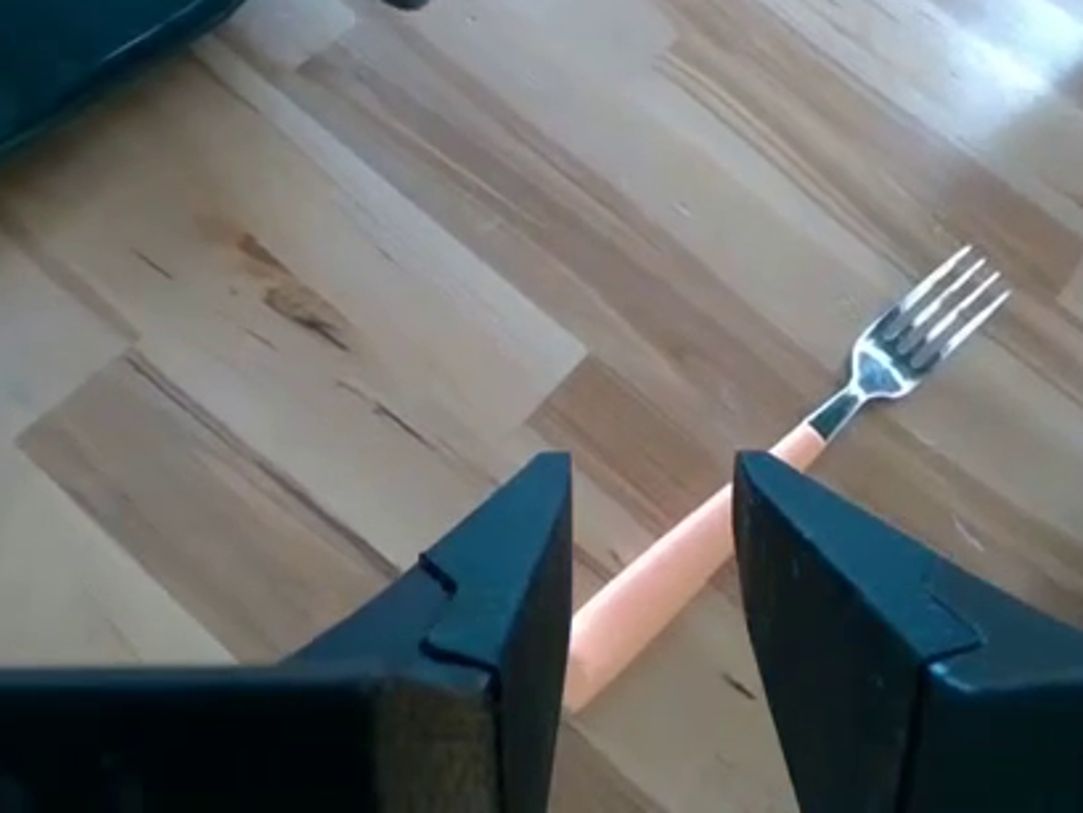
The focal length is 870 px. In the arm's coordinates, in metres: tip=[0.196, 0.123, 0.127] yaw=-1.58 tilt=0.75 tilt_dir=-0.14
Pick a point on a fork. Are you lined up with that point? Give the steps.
Fork: pixel (917, 334)
Spot straight below the gripper: (551, 601)
Error right in the picture: about 0.126 m
Error up in the picture: about 0.091 m
Picture right, in the arm's axes = (cos(yaw), sin(yaw)) = (cos(-1.58), sin(-1.58)) = (-0.009, -1.000)
Picture up, in the arm's axes = (-sin(yaw), cos(yaw)) = (1.000, -0.009)
Move = error right * picture right + error up * picture up = 0.126 * (-0.009, -1.000) + 0.091 * (1.000, -0.009) = (0.090, -0.127) m
Goal = tip + move = (0.196, 0.123) + (0.090, -0.127) = (0.286, -0.004) m
Length of the move = sqrt(0.090^2 + (-0.127)^2) = 0.156 m
Lined up (within 0.02 m)? 0.156 >= 0.02, so no
